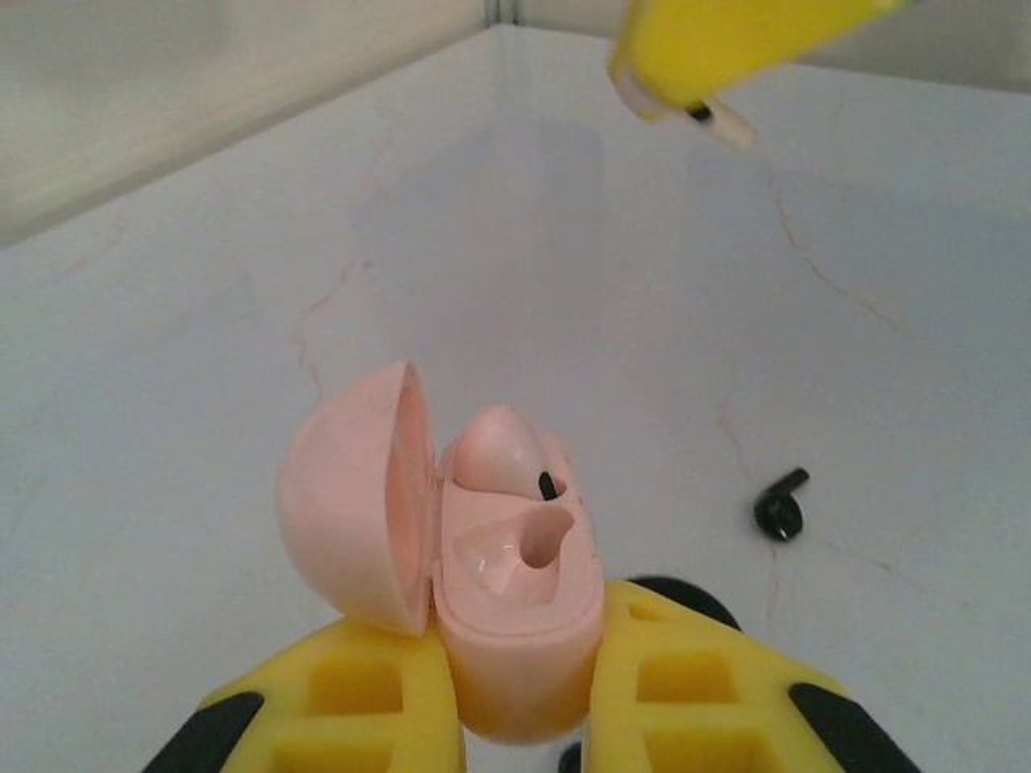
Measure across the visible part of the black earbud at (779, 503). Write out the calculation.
True size ~ 1.3 cm
Edge pixels: (756, 501), (798, 505)
Apparent size = sqrt((798 - 756)**2 + (505 - 501)**2) = 42 px
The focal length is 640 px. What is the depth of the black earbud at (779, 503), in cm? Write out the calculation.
Distance from the camera = focal length * true size / apparent size = 640 * 1.3 / 42 = 19.8 cm
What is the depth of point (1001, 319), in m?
0.28
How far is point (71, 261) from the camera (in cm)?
38.6
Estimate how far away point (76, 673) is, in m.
0.20
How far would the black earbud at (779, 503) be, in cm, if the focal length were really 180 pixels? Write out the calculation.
Distance from the camera = focal length * true size / apparent size = 180 * 1.3 / 42 = 5.6 cm
